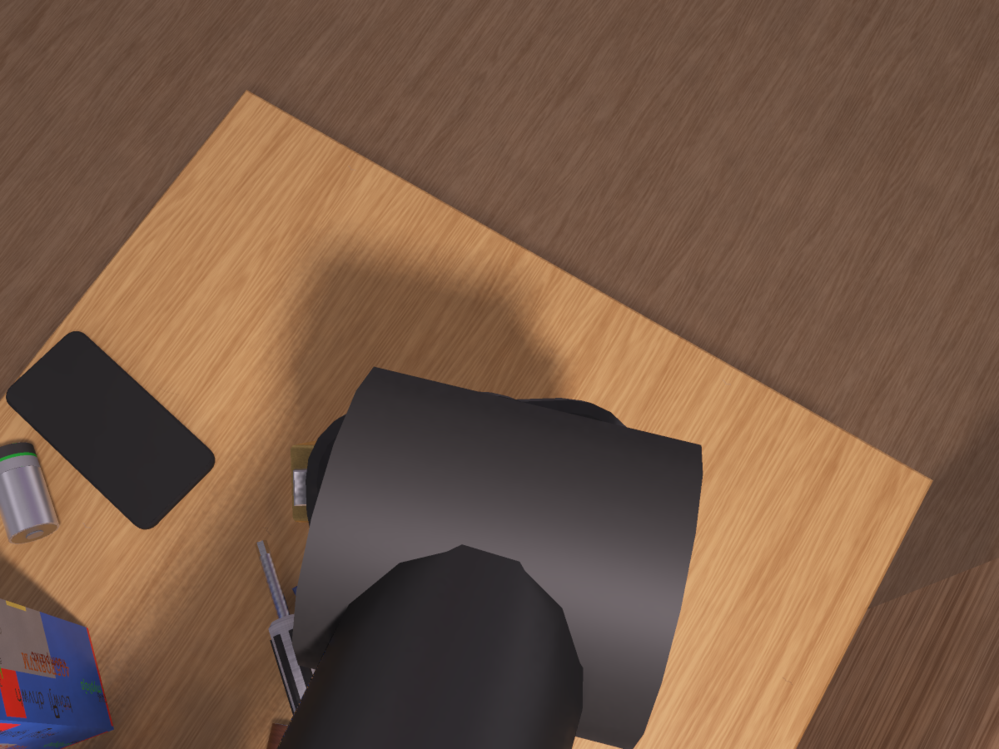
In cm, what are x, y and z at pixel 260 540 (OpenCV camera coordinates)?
(-16.0, 11.2, 78.2)

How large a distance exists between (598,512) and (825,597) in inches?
24.55

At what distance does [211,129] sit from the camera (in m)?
1.969

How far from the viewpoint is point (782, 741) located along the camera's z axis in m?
0.761

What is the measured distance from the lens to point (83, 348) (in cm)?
83.2

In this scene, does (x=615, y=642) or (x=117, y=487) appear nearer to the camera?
(x=615, y=642)

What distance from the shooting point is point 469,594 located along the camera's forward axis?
0.205 metres

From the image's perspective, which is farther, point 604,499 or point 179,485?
point 179,485

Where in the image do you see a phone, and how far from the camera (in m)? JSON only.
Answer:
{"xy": [111, 429], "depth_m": 0.813}

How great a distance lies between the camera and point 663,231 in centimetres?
192.0

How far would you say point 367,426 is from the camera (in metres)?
0.222

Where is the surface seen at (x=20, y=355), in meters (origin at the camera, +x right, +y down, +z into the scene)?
(-0.757, -0.030, 1.838)

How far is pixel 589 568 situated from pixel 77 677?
0.598 meters

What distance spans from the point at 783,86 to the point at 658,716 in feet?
4.889

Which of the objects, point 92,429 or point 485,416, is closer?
point 485,416

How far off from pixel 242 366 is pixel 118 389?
3.44 inches

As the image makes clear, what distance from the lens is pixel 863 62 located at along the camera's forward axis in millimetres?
2028

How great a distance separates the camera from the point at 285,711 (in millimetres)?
763
